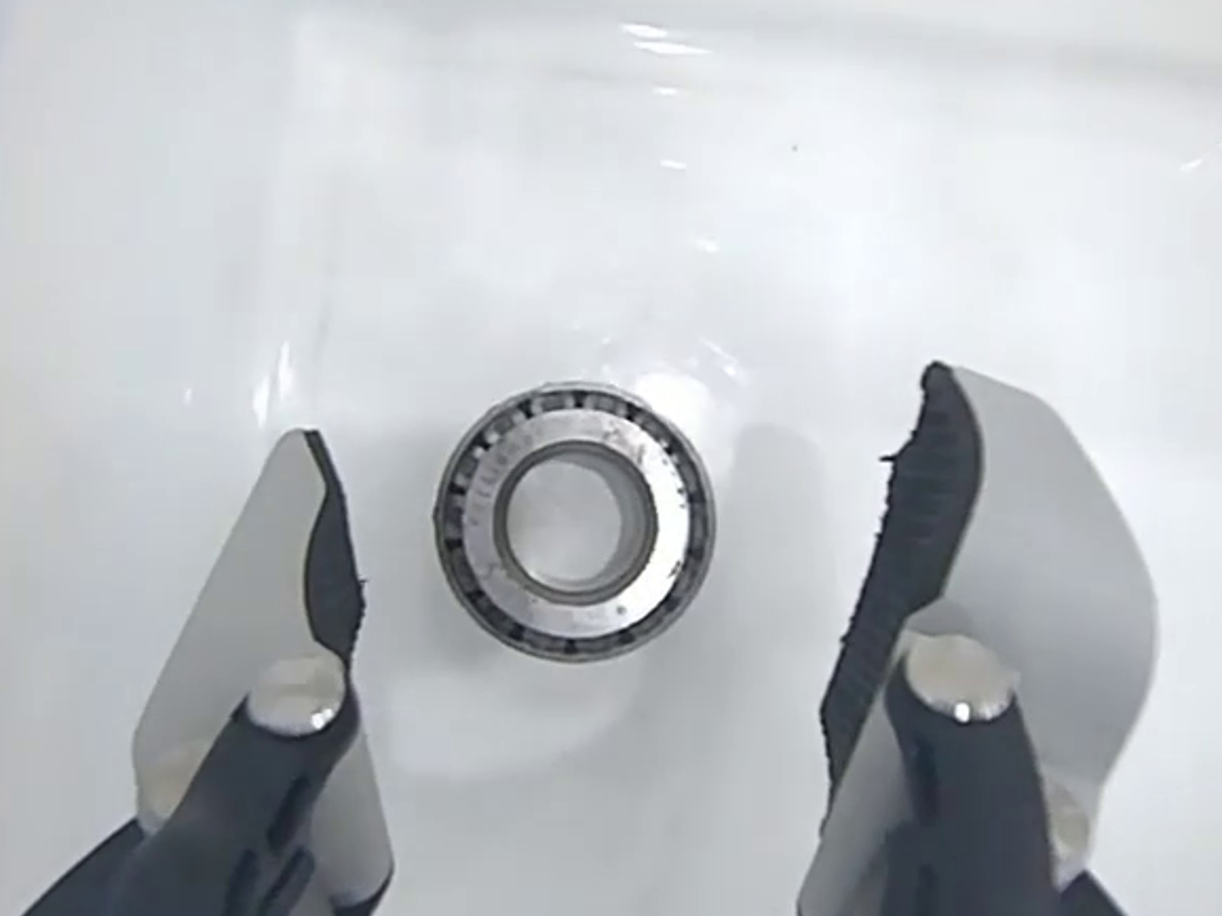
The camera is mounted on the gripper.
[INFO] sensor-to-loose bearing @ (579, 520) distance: 15 centimetres
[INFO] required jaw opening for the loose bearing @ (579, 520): 4 centimetres
